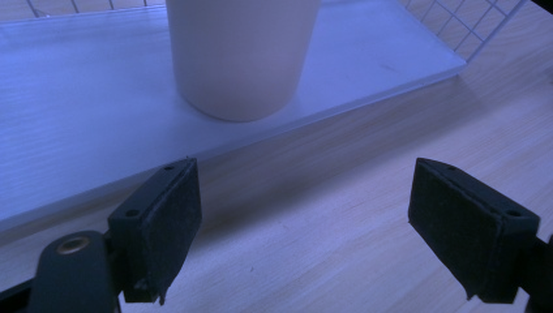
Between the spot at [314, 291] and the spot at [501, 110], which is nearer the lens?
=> spot at [314, 291]
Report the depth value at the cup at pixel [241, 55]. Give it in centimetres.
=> 14.1
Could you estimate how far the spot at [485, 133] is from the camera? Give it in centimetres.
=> 24.9
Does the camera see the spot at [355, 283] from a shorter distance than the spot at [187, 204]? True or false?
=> False.
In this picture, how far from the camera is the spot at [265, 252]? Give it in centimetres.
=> 16.1
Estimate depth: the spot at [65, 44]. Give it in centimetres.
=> 19.5
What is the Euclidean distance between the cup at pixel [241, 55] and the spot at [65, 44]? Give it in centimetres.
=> 14.3
